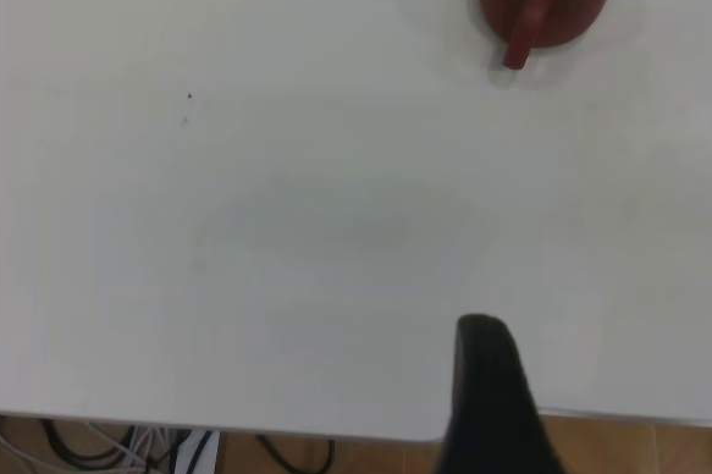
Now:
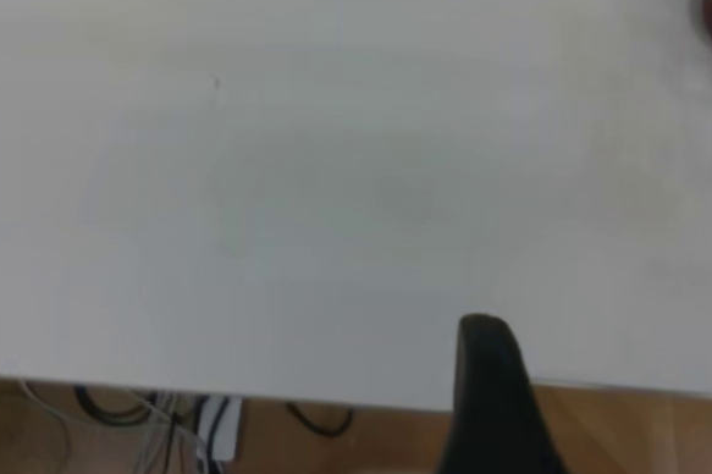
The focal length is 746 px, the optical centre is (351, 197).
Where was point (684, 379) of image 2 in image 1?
[673, 405]
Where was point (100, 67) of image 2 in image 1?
[76, 91]
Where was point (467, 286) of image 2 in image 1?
[450, 311]
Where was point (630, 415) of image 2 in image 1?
[615, 454]
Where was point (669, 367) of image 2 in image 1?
[658, 393]
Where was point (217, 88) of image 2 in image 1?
[196, 112]
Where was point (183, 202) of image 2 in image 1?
[159, 227]
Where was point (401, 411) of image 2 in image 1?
[384, 441]
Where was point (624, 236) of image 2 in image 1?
[608, 260]
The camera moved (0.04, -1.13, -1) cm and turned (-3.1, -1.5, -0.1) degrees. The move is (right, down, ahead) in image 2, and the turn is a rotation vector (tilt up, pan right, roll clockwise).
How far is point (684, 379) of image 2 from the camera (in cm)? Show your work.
In image 1: (673, 405)
Lens distortion: small
Without the rotation = (673, 405) rotated by (3.1, 1.5, 0.1) degrees = (692, 365)
Shift in y = 365 − 379 = -14 px
Pixels from centre = 365 − 197 = 168 px
Depth = (focal length × move down − pixels from centre × move ahead) / shift = (746 × (-1.13) − 168 × (-1)) / (-14) = (-842.98 − (-168)) / (-14) = -674.98 / (-14) = 48.2 cm
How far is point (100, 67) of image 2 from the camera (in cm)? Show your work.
In image 1: (76, 91)
Lens distortion: small
Without the rotation = (76, 91) rotated by (3.1, 1.5, 0.1) degrees = (96, 50)
Shift in y = 50 − 67 = -17 px
Pixels from centre = 50 − 197 = -147 px
Depth = (focal length × move down − pixels from centre × move ahead) / shift = (746 × (-1.13) − (-147) × (-1)) / (-17) = (-842.98 − 147) / (-17) = -989.98 / (-17) = 58.2 cm
